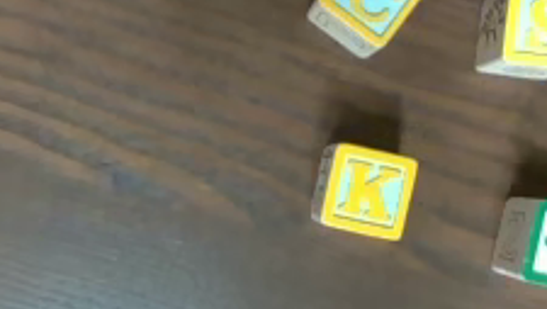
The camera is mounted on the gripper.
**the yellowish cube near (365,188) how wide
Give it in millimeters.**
33 mm

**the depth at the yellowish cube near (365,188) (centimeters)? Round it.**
29 cm

